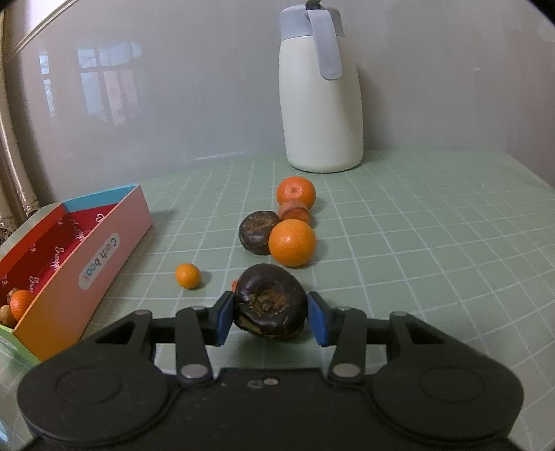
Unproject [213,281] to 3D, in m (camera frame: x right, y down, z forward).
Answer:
(-0.048, 0.037, 0.207)

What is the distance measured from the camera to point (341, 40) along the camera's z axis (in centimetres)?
26.6

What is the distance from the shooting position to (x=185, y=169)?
1.626 feet

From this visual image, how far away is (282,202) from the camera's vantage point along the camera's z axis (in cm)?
26.2

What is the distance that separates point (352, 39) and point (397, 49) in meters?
0.087

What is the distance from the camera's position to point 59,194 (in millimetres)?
546

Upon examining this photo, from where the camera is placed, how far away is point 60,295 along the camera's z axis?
0.145 m

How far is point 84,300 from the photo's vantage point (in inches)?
6.80

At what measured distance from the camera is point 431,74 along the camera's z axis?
1.144 feet

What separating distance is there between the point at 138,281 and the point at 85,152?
1.594 ft

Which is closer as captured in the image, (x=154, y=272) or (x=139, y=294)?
(x=139, y=294)

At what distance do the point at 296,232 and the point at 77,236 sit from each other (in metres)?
0.333

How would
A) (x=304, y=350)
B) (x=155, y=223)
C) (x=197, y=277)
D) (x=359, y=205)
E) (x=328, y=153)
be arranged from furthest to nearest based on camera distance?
(x=328, y=153) → (x=155, y=223) → (x=359, y=205) → (x=197, y=277) → (x=304, y=350)

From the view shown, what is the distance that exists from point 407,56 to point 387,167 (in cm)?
23.5

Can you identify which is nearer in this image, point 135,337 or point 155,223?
point 135,337

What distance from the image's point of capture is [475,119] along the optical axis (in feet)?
1.237

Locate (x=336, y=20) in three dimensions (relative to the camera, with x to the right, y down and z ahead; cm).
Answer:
(9.0, -30.1, 25.7)

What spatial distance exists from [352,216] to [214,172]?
0.273 m

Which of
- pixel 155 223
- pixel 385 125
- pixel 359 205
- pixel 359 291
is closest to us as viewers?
pixel 359 291

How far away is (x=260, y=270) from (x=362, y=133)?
319 mm

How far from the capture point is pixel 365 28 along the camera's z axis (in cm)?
32.2

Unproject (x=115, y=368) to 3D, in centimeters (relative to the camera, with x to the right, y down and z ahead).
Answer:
(-4.0, 3.4, 5.1)
